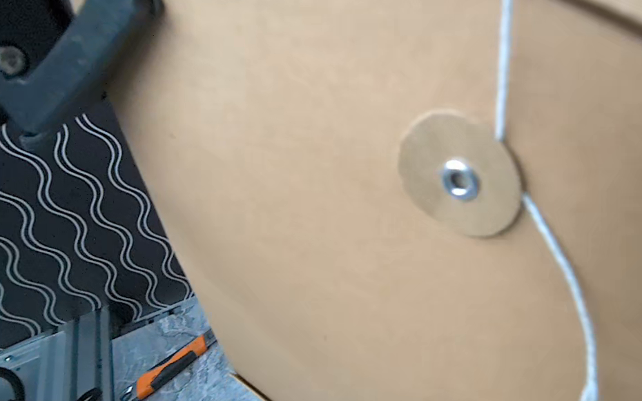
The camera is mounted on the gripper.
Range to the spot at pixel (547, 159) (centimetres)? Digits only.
6.7
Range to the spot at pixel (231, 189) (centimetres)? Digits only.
14.4
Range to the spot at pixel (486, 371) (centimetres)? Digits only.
10.5
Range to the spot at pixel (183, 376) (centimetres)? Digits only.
61.5
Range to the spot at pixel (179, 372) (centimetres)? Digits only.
62.2
